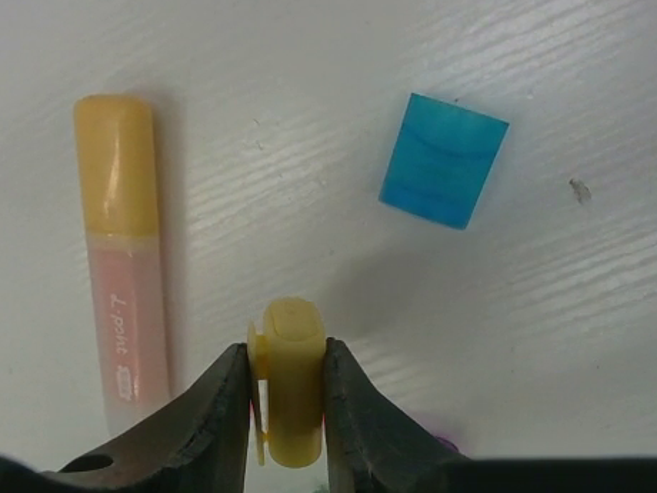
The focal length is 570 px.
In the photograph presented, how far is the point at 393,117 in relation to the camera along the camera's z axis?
0.162m

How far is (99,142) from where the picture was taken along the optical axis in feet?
0.531

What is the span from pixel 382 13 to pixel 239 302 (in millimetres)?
96

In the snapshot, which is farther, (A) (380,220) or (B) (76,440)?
(B) (76,440)

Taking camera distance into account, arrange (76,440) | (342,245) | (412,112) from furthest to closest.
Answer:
(76,440) > (342,245) > (412,112)

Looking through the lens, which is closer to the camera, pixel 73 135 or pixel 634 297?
pixel 634 297

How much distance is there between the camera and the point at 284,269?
17.8cm

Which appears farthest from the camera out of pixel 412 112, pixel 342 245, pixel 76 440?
pixel 76 440

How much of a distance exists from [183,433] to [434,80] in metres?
0.116

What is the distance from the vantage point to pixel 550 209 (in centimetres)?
15.9

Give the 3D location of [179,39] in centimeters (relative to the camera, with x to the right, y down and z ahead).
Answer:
(-4.4, -6.1, 17.0)

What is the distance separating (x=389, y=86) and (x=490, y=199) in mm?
42

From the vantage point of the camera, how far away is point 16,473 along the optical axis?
0.123ft

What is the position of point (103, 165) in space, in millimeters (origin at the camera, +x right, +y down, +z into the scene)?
(-65, -24, 163)

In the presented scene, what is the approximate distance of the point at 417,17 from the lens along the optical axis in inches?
6.14

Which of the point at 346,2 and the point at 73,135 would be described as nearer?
the point at 346,2

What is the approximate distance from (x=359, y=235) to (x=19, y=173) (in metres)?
0.118

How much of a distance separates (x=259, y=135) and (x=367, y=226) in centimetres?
4.2

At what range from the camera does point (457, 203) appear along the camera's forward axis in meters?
0.152

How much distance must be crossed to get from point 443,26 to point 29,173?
0.141 metres

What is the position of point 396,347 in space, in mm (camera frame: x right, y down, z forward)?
(21, 32, 176)

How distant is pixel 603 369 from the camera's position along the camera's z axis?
164mm

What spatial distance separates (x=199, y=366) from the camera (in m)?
0.191
